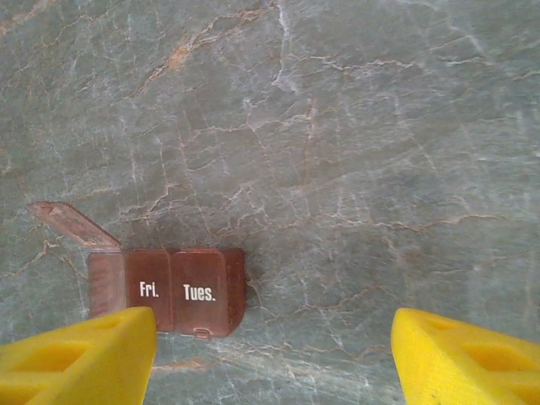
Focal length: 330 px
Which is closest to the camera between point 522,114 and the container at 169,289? point 522,114
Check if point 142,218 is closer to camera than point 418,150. no
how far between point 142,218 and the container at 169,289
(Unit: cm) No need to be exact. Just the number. 5
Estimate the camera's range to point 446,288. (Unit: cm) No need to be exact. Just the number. 13
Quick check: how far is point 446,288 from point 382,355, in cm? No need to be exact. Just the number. 4
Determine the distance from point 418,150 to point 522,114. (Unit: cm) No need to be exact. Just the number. 4
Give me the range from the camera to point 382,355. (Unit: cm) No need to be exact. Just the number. 14
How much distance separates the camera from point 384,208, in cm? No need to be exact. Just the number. 14
